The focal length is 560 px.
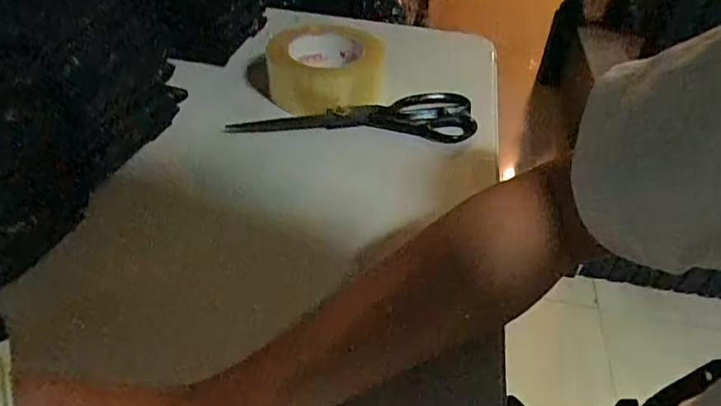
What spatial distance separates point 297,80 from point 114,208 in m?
0.21

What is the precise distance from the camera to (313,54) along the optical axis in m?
0.58

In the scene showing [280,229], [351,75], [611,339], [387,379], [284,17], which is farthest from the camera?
[284,17]

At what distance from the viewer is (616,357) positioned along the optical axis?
61.5 cm

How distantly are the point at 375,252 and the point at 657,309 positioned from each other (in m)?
0.36

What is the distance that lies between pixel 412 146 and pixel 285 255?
0.15 m

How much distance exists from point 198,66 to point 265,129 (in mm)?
166

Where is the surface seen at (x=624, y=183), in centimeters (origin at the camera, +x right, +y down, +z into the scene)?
(14.4, -1.1, 30.4)

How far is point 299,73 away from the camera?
1.769ft

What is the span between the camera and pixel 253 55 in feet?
2.01

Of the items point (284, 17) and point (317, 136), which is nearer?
point (317, 136)

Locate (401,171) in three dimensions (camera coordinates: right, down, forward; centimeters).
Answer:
(3.8, -3.0, 52.0)

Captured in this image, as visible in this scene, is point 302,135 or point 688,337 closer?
point 302,135

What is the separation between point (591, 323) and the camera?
607 millimetres

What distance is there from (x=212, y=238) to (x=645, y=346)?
46.7cm

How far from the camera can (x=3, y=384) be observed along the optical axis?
0.658ft

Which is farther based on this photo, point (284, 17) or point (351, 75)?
point (284, 17)

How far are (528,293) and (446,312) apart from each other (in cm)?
5.4

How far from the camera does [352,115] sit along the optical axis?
528 mm

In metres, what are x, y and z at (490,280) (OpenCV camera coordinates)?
(0.078, 0.047, 0.333)

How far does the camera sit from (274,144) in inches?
20.43

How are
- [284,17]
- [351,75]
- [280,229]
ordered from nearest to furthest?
[280,229] < [351,75] < [284,17]

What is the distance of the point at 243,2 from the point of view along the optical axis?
0.65 metres
